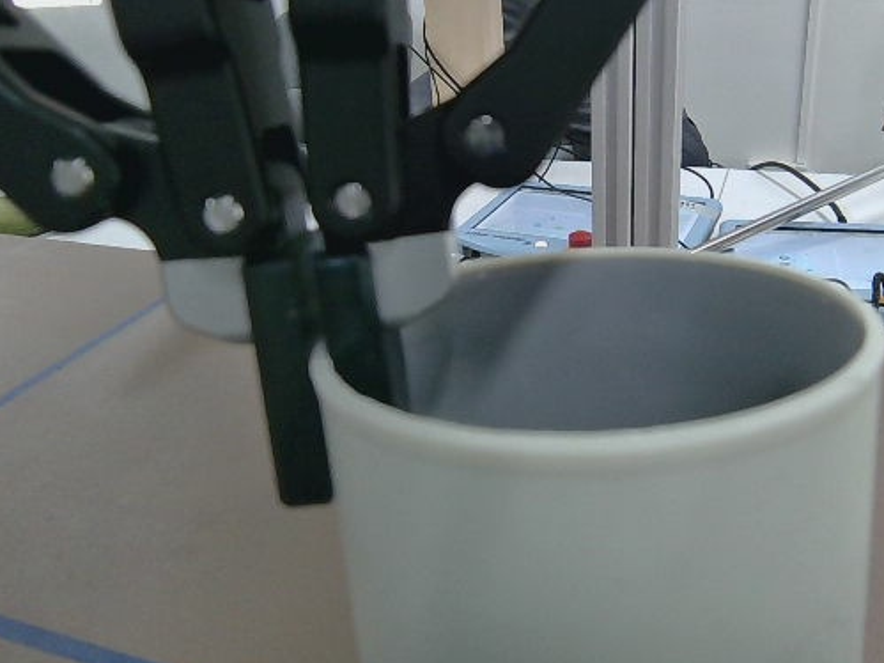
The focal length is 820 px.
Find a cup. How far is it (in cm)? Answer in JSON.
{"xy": [620, 484], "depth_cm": 9.3}
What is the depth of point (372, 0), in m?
0.11
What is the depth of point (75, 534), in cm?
44.0
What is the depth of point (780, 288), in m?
0.15
